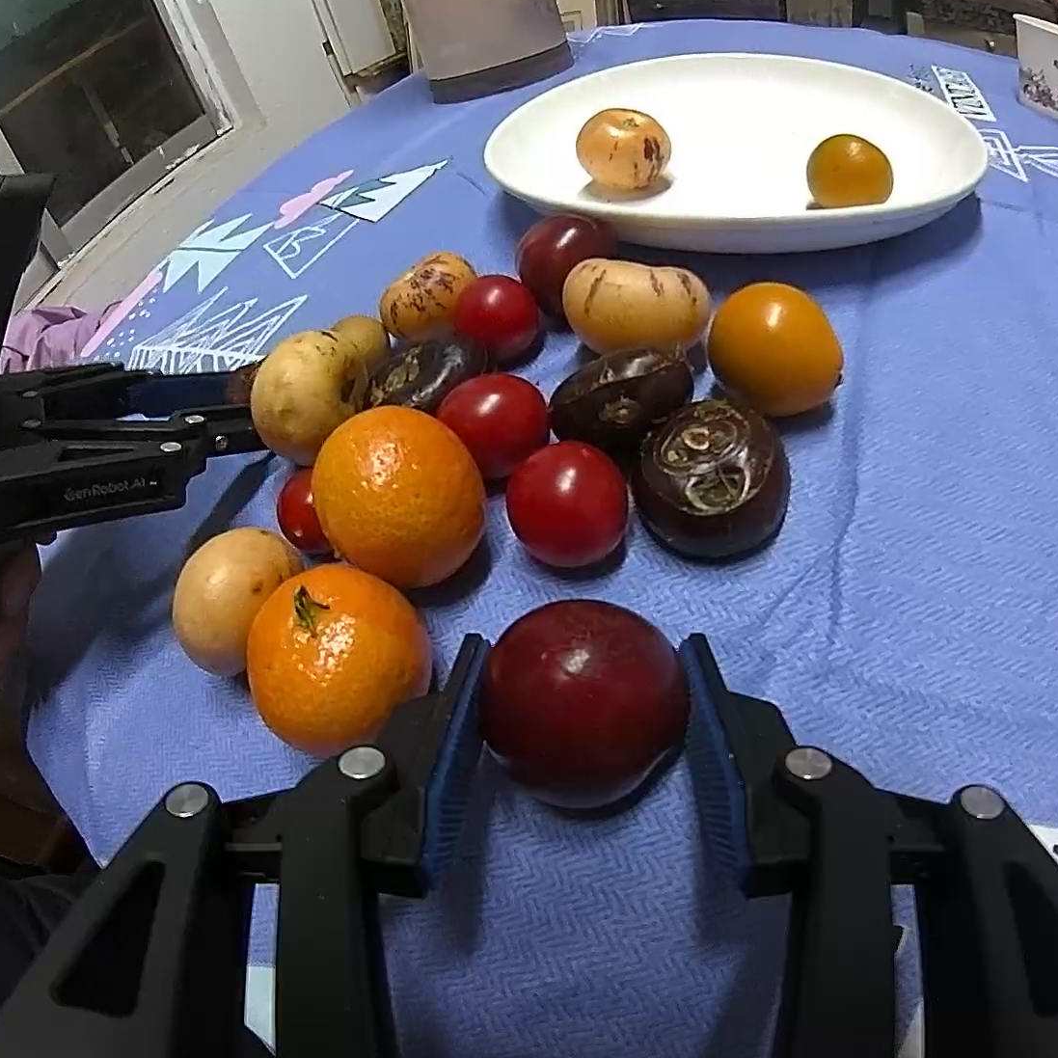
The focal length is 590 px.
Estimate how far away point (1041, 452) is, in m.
0.140
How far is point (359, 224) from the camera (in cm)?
33.3
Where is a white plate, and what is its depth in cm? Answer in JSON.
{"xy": [744, 120], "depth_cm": 29.8}
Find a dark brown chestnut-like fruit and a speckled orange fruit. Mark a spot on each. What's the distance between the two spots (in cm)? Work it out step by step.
Dark brown chestnut-like fruit: pixel (712, 476), depth ≈ 13.7 cm
Speckled orange fruit: pixel (337, 642), depth ≈ 11.4 cm
Difference in the image plane ≈ 8.9 cm
Depth difference = 13.7 - 11.4 = 2.3 cm
Total distance = √(difference in the image plane² + depth difference²) = √(8.9² + 2.3²) = 9.2 cm
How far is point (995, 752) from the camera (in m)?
0.101
